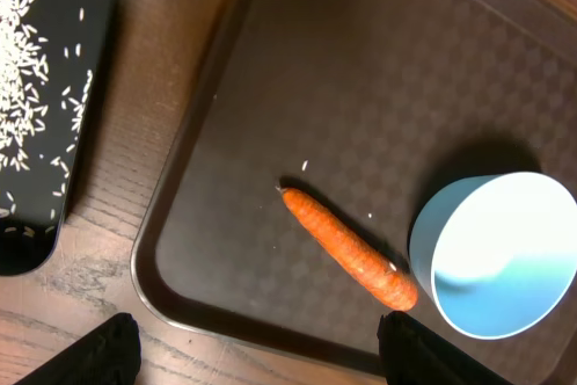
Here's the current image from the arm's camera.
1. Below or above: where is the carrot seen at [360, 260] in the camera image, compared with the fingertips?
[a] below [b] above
b
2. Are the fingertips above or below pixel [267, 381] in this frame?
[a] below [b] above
b
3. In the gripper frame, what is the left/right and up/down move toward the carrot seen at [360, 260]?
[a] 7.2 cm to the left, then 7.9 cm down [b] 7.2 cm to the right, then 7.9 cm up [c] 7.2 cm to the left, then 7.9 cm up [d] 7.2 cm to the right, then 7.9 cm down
d
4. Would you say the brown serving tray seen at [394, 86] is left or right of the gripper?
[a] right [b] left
a
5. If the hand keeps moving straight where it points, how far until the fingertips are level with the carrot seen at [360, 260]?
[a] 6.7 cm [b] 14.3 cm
b
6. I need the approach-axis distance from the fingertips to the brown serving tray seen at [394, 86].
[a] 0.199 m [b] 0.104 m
a
